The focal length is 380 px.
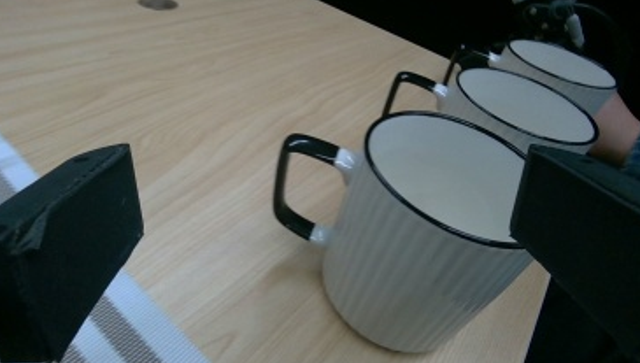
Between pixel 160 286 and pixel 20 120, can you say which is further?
pixel 20 120

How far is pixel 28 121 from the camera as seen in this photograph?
27.1 centimetres

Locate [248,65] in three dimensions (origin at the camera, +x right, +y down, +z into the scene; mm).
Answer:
(-79, -127, 411)

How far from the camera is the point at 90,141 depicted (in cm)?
27.2

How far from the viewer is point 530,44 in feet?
1.14

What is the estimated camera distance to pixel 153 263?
0.21 m

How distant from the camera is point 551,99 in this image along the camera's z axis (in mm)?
258

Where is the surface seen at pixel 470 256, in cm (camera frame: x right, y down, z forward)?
(5.6, 2.8, 14.6)

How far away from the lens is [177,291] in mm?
202

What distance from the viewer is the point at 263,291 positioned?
0.21 meters

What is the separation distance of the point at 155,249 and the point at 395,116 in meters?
0.15

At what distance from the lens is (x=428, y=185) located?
221 mm

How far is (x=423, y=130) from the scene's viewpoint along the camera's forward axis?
20.4 cm

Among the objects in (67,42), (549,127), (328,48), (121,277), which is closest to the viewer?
(121,277)

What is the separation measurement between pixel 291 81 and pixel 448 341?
295mm

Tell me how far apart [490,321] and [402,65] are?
1.178ft

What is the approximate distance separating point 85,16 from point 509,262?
485mm

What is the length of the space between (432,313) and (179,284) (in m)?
0.13

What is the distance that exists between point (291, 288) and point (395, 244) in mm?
86

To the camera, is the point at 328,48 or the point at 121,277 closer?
the point at 121,277

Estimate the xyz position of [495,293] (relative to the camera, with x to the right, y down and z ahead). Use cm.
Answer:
(7.5, 4.8, 16.7)

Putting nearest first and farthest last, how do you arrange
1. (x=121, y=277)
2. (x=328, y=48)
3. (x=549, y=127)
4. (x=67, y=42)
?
(x=121, y=277) < (x=549, y=127) < (x=67, y=42) < (x=328, y=48)

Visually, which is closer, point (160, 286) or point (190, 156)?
point (160, 286)
